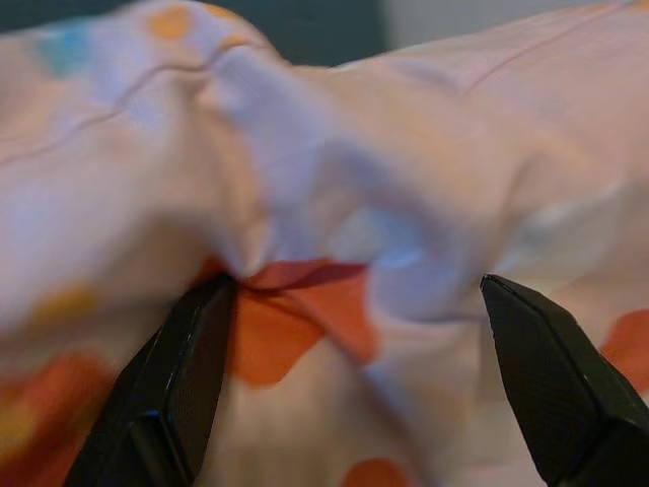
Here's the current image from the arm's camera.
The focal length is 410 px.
camera to the surface at x=417, y=419 distance pls
That's 4.2 inches.
Camera-to-surface at x=122, y=315 range?
Its depth is about 3.1 inches.
How do the surface at x=174, y=233 and the surface at x=398, y=454 compare, which is closer to the camera?
It's the surface at x=174, y=233.
The surface at x=283, y=126 from the surface at x=174, y=233, distance?
Straight line: 1.4 inches.
